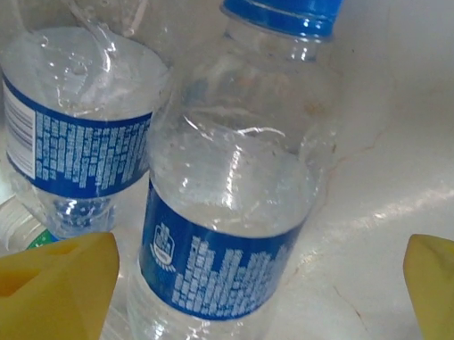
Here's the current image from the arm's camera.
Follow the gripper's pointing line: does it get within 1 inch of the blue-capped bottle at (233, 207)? Yes.
